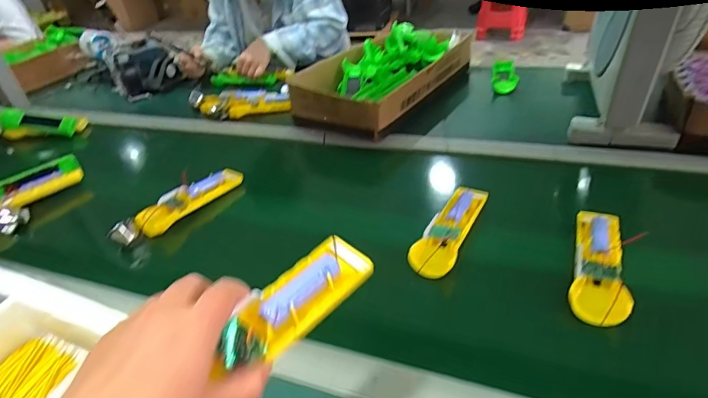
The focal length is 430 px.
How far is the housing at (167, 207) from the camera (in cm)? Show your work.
Edges: (117, 243), (235, 170)
Physical size ≈ 21.4 cm
Apparent size = √((235 − 117)² + (243 − 170)²) = 139 px
Depth = focal length × physical size ÷ apparent size = 430 × 21.4 ÷ 139 = 66.2 cm
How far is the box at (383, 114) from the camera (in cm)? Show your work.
Edges: (289, 99), (469, 66)
Physical size ≈ 37.1 cm
Apparent size = √((469 − 289)² + (99 − 66)²) = 183 px
Depth = focal length × physical size ÷ apparent size = 430 × 37.1 ÷ 183 = 87.2 cm
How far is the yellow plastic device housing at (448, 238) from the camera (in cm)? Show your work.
Edges: (485, 191), (419, 275)
Physical size ≈ 13.5 cm
Apparent size = √((485 − 419)² + (275 − 191)²) = 107 px
Depth = focal length × physical size ÷ apparent size = 430 × 13.5 ÷ 107 = 54.3 cm
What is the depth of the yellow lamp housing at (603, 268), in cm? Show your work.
Edges: (610, 214), (597, 327)
Physical size ≈ 12.4 cm
Apparent size = √((610 − 597)² + (327 − 214)²) = 114 px
Depth = focal length × physical size ÷ apparent size = 430 × 12.4 ÷ 114 = 46.8 cm
